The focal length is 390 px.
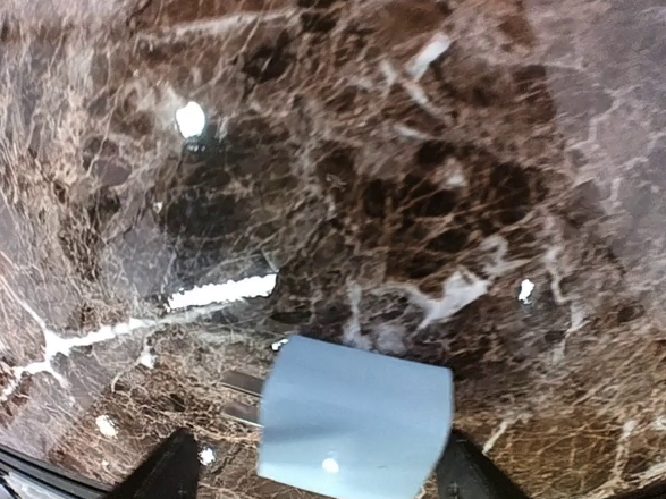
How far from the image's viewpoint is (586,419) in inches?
3.76

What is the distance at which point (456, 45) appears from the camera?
6.8 centimetres

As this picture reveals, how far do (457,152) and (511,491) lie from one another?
70 mm

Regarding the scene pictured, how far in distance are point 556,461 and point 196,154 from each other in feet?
0.48

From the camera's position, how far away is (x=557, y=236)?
0.08 m

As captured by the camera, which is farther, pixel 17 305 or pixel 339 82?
pixel 17 305

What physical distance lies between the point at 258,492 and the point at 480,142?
15.9 centimetres

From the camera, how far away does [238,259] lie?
9.8 centimetres

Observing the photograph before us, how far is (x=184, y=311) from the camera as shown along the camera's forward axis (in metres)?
0.11

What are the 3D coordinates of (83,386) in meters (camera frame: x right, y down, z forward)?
(-0.114, 0.063, 0.145)

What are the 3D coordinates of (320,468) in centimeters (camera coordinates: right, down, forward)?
(-0.3, 5.4, 8.6)

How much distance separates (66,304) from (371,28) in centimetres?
14.0

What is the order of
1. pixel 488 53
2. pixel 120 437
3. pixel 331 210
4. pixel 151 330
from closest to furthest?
pixel 488 53, pixel 331 210, pixel 151 330, pixel 120 437

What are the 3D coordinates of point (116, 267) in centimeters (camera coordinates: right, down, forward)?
(-6.8, 0.5, 11.0)

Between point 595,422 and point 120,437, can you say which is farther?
point 120,437

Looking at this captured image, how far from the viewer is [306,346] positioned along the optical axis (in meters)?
0.10

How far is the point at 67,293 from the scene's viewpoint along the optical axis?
121mm

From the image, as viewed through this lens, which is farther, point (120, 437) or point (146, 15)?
point (120, 437)

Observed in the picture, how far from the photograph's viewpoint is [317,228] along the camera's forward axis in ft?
0.30

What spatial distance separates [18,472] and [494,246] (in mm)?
481

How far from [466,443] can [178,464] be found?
68 millimetres

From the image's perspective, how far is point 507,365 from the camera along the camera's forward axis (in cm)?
9.4

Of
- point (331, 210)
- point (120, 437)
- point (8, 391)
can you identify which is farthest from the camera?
point (8, 391)
